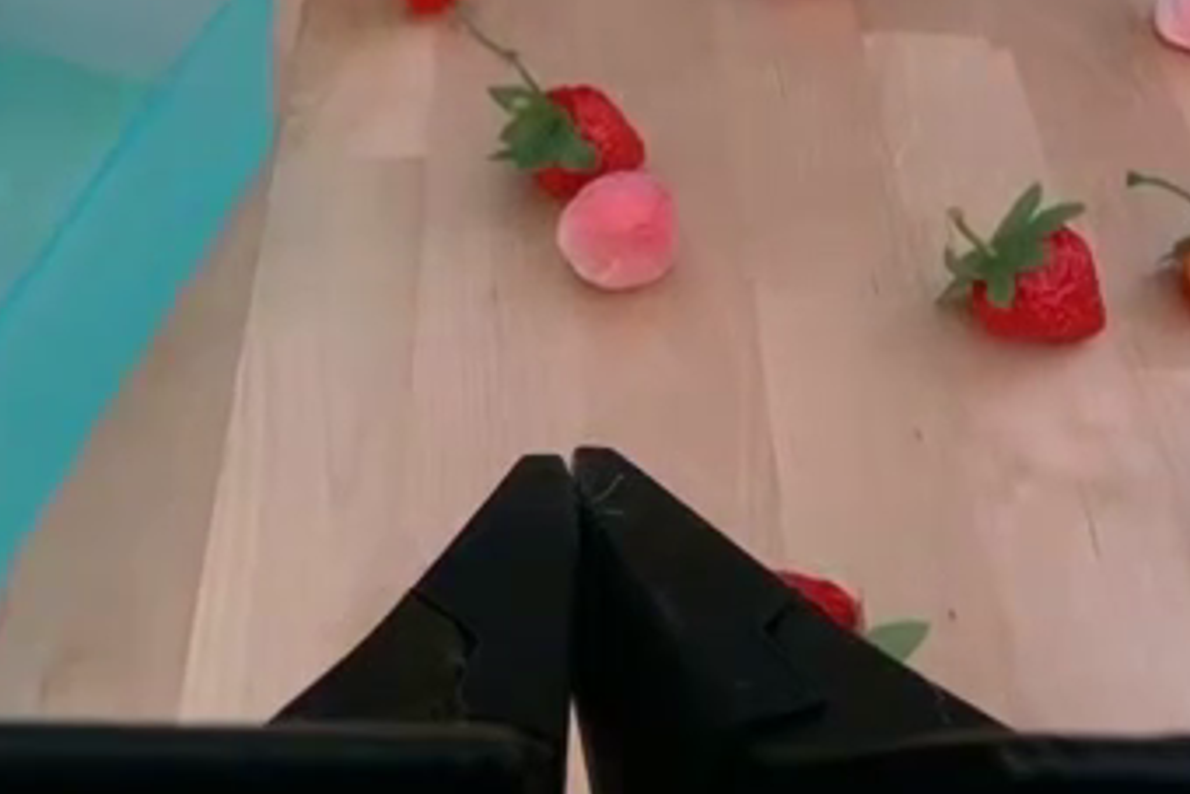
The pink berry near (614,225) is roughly 3.1 centimetres across.
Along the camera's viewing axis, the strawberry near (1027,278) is 28.9 centimetres out.
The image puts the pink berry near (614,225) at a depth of 30.5 centimetres.
